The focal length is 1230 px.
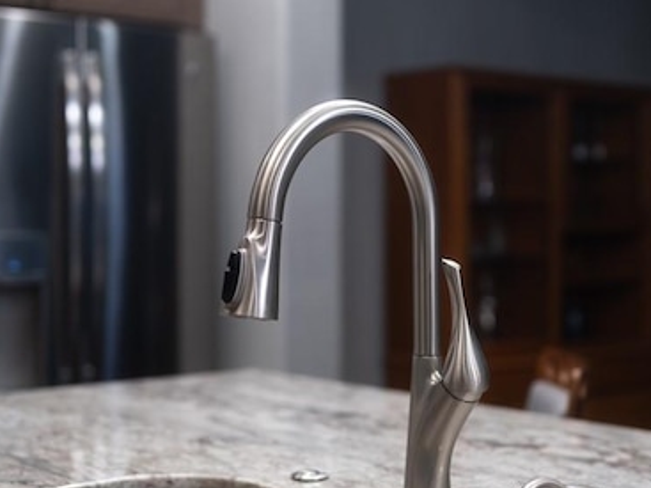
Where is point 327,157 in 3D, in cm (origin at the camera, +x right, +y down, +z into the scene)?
(1, -26, 375)

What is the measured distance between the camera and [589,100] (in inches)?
193

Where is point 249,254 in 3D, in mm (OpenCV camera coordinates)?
(-70, 10, 1131)

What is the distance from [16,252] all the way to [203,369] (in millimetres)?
698

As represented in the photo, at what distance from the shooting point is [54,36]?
3.39m

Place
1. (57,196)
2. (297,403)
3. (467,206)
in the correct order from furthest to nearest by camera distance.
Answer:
(467,206) → (57,196) → (297,403)

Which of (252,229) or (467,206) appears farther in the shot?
(467,206)

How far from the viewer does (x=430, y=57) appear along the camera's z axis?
15.2 feet

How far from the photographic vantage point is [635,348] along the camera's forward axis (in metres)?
4.78

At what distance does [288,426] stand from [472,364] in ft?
2.29

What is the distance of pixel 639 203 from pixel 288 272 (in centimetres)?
196

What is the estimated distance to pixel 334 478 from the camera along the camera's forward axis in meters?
1.49

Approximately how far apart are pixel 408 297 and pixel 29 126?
1573mm

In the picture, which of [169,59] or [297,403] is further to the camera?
[169,59]

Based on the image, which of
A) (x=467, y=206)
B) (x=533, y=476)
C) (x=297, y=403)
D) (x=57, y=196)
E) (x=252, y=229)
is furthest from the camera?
(x=467, y=206)

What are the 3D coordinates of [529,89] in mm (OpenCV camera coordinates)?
(757, -572, 4557)

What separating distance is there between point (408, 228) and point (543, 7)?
127 centimetres

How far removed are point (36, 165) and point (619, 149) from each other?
2.64 m

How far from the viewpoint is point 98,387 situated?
7.61ft

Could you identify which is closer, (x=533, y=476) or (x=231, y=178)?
(x=533, y=476)

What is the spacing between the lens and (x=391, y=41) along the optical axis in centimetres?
450

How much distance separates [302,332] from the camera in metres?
3.69

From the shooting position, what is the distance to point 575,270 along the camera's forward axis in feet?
16.8
